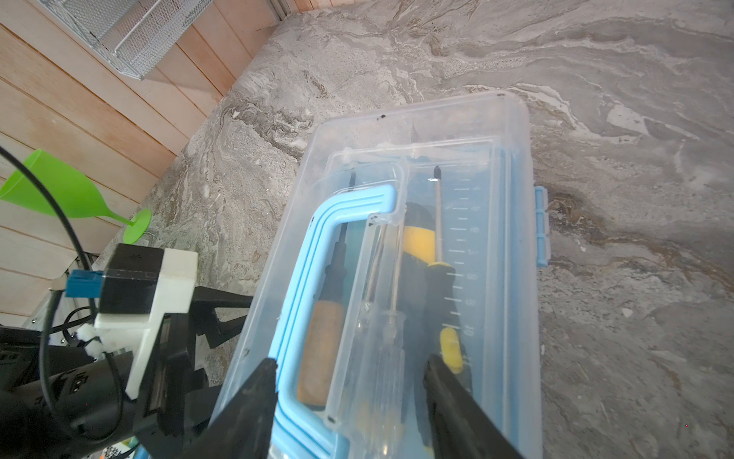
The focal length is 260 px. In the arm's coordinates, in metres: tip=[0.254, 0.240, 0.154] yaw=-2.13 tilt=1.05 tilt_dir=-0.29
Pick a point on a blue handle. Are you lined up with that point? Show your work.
Blue handle: pixel (342, 211)
Going straight down, the gripper lands at: (419, 376)
Gap right in the image ≈ -0.007 m
Gap up in the image ≈ 0.072 m
Image right, in the arm's axes = (cos(yaw), sin(yaw)) = (cos(-2.13), sin(-2.13)) = (-0.531, -0.848)
Image up, in the arm's axes = (-sin(yaw), cos(yaw)) = (0.848, -0.531)
Move = gap right × image right + gap up × image up = -0.007 × (-0.531, -0.848) + 0.072 × (0.848, -0.531) = (0.065, -0.032) m
Target = tip + move = (0.254, 0.240) + (0.065, -0.032) = (0.319, 0.208) m
Distance to move = √(0.065² + (-0.032)²) = 0.072 m
Lined up (within 0.02 m)? 0.072 ≥ 0.02, so no
